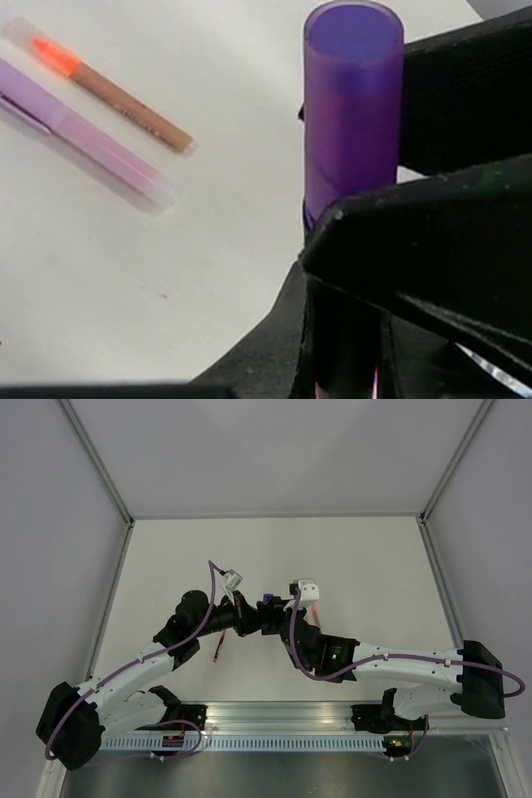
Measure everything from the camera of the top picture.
Depth-wise, the black marker at (344, 385) or the purple cap at (352, 84): which comes first?
[A] the black marker
[B] the purple cap
Answer: [B]
Can you estimate how far the spot at (98, 375) is from the purple cap at (352, 84)?
[A] 27 cm
[B] 18 cm
[C] 61 cm
[D] 40 cm
Answer: [A]
Next, the distance between the spot at (286, 219) and the black marker at (344, 385).
[A] 28 cm
[B] 57 cm
[C] 7 cm
[D] 14 cm
Answer: [A]
How far is the spot at (9, 26) to the spot at (60, 252)?
[A] 13 cm
[B] 47 cm
[C] 25 cm
[D] 89 cm
Answer: [A]
Which is closer to where the photo was taken from, the spot at (9, 26) or the spot at (482, 219)?
[A] the spot at (9, 26)
[B] the spot at (482, 219)
Answer: [B]
Estimate the distance from the camera to the spot at (98, 375).
[A] 22 cm
[B] 66 cm
[C] 31 cm
[D] 46 cm
Answer: [C]
What's the camera depth reading for the spot at (67, 1)?
[A] 39 cm
[B] 16 cm
[C] 60 cm
[D] 25 cm
Answer: [A]
What is the distance between the spot at (13, 233) and the spot at (67, 1), measured point to point?
[A] 28 cm
[B] 15 cm
[C] 92 cm
[D] 51 cm
Answer: [B]
